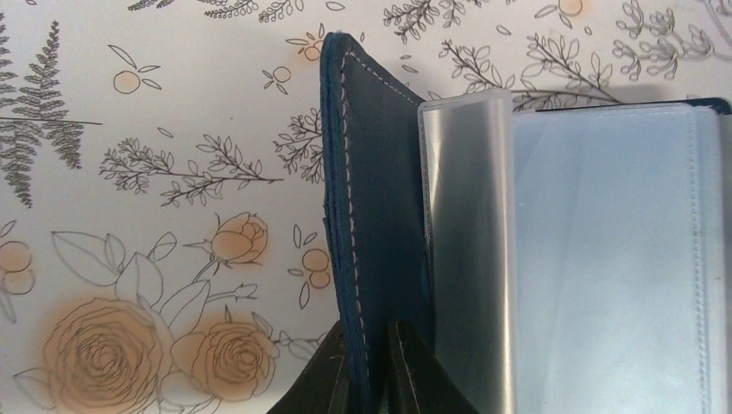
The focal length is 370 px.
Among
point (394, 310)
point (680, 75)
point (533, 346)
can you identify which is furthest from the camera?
point (680, 75)

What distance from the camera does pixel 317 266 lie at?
12.6 centimetres

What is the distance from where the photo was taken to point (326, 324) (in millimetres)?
125

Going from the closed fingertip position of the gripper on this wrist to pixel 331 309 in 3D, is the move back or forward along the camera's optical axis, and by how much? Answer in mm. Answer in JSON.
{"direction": "forward", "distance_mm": 30}

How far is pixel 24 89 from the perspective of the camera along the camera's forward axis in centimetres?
12.2

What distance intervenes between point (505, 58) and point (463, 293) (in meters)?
0.086

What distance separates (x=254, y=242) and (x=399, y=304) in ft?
0.190

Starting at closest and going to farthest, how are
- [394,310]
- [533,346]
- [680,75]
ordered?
[394,310] → [533,346] → [680,75]

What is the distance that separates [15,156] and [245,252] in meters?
0.081

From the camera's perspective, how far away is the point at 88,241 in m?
0.121

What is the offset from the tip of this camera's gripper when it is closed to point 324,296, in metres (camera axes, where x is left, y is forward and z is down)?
(0.016, 0.030, -0.004)

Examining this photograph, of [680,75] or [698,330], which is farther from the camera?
[680,75]

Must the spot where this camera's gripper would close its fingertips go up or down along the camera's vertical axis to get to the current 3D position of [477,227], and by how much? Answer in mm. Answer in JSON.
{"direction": "up", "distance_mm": 29}

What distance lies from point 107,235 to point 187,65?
0.063 meters

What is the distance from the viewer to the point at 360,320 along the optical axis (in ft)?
0.240

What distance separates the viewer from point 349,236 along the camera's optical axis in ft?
0.238

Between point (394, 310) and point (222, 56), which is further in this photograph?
point (222, 56)

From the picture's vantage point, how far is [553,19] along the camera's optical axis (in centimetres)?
13.5

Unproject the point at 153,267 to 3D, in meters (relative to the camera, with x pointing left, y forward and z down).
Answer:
(0.071, 0.122, 0.020)

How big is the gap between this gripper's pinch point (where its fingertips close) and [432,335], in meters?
0.023

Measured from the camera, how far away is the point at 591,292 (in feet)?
0.355

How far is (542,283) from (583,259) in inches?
0.55

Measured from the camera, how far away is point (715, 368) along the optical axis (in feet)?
0.344

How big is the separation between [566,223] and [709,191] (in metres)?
0.041

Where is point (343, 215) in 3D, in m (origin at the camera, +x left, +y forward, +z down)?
(0.005, 0.072, 0.002)

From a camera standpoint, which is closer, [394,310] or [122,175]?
[394,310]

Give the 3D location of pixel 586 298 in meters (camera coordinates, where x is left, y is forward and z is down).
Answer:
(-0.064, 0.108, 0.027)
